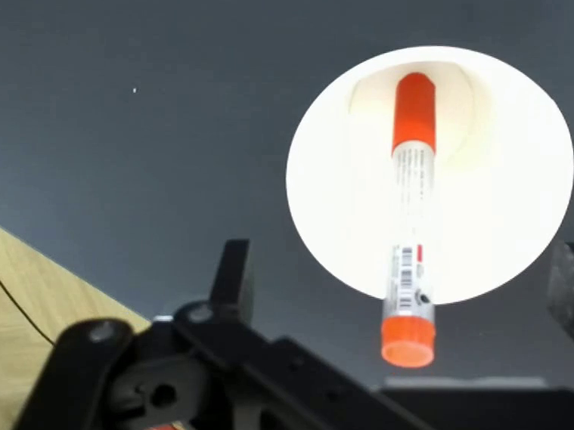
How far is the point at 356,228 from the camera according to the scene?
21.4 centimetres

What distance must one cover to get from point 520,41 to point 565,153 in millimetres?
112

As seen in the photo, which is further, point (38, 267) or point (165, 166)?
point (38, 267)

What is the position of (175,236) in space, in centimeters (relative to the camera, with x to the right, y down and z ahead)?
(-6.6, 1.3, 33.0)

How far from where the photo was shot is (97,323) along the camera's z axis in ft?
0.358

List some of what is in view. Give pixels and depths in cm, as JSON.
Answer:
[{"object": "cup", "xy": [494, 212], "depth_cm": 20.7}, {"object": "marker", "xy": [408, 281], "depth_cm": 18.2}]

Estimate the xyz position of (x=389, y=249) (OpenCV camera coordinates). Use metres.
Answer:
(0.036, 0.012, 0.195)

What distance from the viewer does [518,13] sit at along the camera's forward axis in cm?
25.0

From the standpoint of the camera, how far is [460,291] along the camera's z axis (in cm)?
19.2

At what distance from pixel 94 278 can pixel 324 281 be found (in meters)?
0.145

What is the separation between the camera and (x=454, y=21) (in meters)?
0.256

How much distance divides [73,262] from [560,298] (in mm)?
286

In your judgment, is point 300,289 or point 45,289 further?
point 45,289

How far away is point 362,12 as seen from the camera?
0.261 meters

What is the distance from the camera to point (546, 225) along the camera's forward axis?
178 mm

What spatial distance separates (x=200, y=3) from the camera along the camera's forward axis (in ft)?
0.893

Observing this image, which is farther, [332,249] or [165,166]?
[165,166]

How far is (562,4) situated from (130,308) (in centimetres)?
29.4
